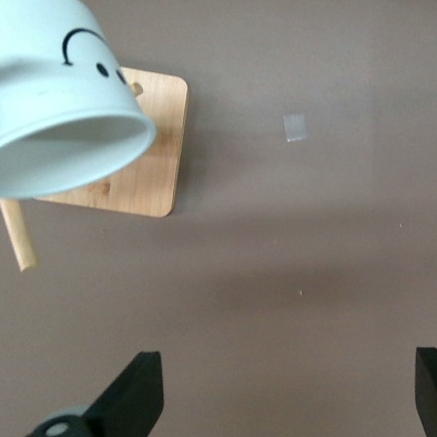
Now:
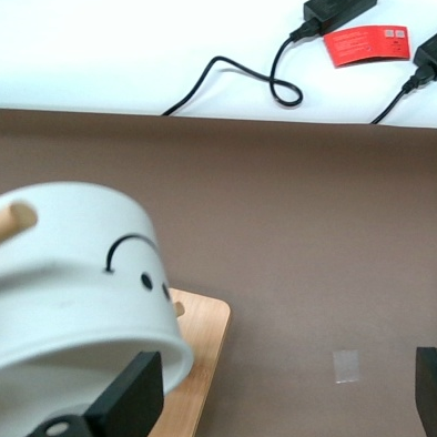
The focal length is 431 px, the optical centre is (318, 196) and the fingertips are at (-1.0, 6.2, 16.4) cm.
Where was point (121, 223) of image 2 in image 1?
[65, 19]
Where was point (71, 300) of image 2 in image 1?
[45, 89]
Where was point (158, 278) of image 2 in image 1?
[111, 66]
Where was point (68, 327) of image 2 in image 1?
[50, 110]
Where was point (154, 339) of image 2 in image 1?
[121, 115]
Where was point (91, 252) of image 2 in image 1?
[48, 48]
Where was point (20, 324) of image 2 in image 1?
[13, 110]
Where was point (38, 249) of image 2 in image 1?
[2, 48]
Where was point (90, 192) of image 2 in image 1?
out of view
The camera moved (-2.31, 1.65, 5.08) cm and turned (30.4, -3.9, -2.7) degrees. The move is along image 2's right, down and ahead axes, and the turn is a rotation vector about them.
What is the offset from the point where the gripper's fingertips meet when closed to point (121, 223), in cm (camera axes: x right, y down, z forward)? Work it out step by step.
Match in image 1: (65, 19)
Lens distortion: small, but the point shifts too little to triangulate reliably
Depth by eye ≈ 19.6 cm
Right of the camera = (x - centre x) × depth / focal length = (121 - 318) × 19.6 / 431 = -9.0 cm
Down from the camera = (y - centre y) × depth / focal length = (223 - 196) × 19.6 / 431 = 1.2 cm
Offset = (right, down, depth) - fingertips = (-9.0, 1.2, 19.6) - (-1.0, 6.2, 16.4) = (-8.0, -5.0, 3.2) cm
Would the fingertips close on that exact spot? no
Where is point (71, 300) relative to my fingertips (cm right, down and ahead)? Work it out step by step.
Match in image 1: (45, 89)
Lens distortion: small
Without the rotation = (45, 89) rotated by (-30.4, 3.9, 2.7) degrees = (83, 311)
Parallax in x = 83 - 71 = 12 px
Pixels from centre = 83 - 318 = -235 px
Depth = (focal length × move right - pixels from centre × move ahead) / parallax = (431 × (-2.31) - (-235) × 5.08) / 12 = (-995.61 - (-1193.8)) / 12 = 198.19 / 12 = 16.5 cm
Right of the camera = (x - centre x) × depth / focal length = (71 - 318) × 16.5 / 431 = -9.5 cm
Down from the camera = (y - centre y) × depth / focal length = (300 - 196) × 16.5 / 431 = 4.0 cm
Offset = (right, down, depth) - fingertips = (-9.5, 4.0, 16.5) - (-1.0, 6.2, 16.4) = (-8.5, -2.2, 0.1) cm
Would the fingertips close on that exact spot? no
